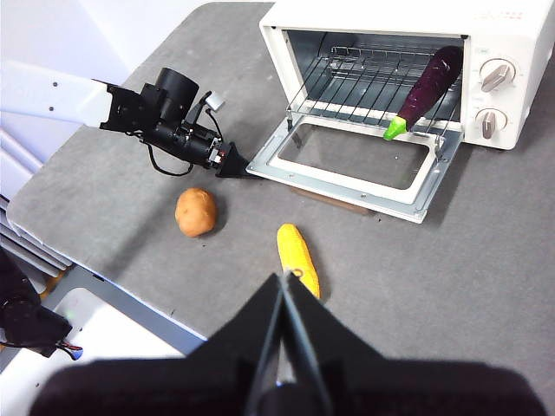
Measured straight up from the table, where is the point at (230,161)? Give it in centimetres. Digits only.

5.7

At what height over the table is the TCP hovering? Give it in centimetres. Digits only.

36.9

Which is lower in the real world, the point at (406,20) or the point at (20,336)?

point at (20,336)

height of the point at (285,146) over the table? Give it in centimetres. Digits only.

2.3

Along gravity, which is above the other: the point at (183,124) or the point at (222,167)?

point at (183,124)

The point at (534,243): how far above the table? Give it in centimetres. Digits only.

0.0

